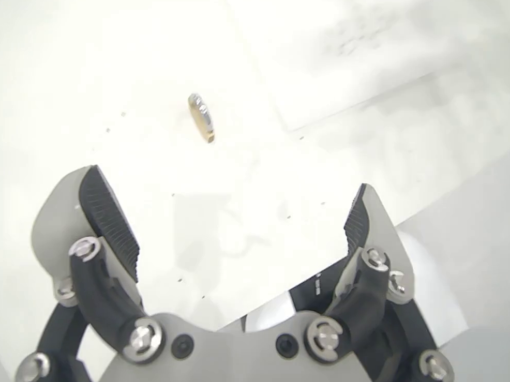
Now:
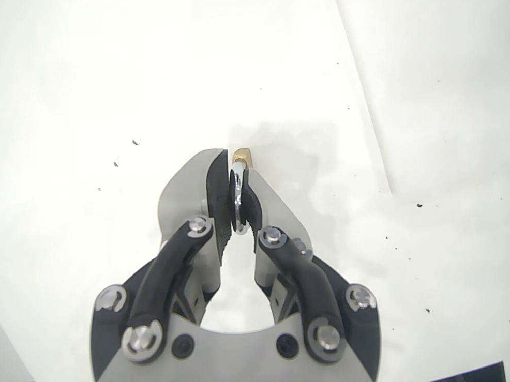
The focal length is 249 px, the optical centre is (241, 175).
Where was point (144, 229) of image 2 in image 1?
[128, 178]
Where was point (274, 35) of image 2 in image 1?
[209, 51]
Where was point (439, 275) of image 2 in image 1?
[323, 180]
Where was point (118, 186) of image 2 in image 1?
[107, 147]
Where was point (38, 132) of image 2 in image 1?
[38, 113]
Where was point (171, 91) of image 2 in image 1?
[148, 81]
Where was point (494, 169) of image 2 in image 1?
[334, 115]
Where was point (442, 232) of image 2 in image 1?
[317, 153]
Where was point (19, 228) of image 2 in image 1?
[7, 197]
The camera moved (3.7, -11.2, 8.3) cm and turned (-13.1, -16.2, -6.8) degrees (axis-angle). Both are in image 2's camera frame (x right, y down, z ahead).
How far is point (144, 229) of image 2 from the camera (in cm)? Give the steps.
In image 1: (128, 178)
Lens distortion: small
With the camera's turn undone = (128, 178) rotated by (13.1, 16.2, 6.8) degrees = (207, 113)
Shift in y = 113 - 229 = -116 px
Pixels from centre = 113 - 175 = -62 px
Depth = (focal length × move down - pixels from centre × move ahead) / shift = (249 × (-11.2) - (-62) × 8.3) / (-116) = (-2788.8 - (-514.6)) / (-116) = -2274.2 / (-116) = 19.6 cm
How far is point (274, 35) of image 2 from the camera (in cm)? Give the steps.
In image 1: (209, 51)
Lens distortion: small
With the camera's turn undone = (209, 51) rotated by (13.1, 16.2, 6.8) degrees = (302, -32)
Shift in y = -32 - 35 = -67 px
Pixels from centre = -32 - 175 = -207 px
Depth = (focal length × move down - pixels from centre × move ahead) / shift = (249 × (-11.2) - (-207) × 8.3) / (-67) = (-2788.8 - (-1718.1)) / (-67) = -1070.7 / (-67) = 16.0 cm
